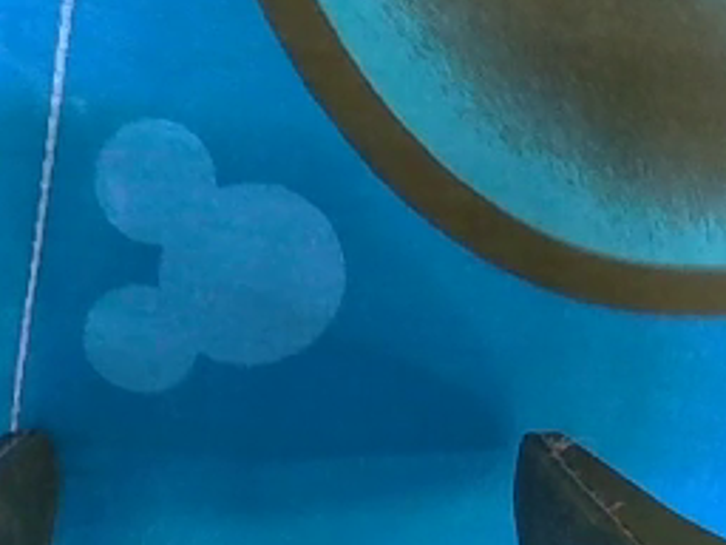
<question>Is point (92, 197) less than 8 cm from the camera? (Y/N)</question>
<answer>N</answer>
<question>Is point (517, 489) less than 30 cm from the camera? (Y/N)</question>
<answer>Y</answer>
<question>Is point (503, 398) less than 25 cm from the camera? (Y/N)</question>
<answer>Y</answer>
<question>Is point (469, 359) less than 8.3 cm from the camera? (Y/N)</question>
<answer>N</answer>
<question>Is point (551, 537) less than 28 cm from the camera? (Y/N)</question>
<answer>Y</answer>
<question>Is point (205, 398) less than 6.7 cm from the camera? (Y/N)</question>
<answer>N</answer>
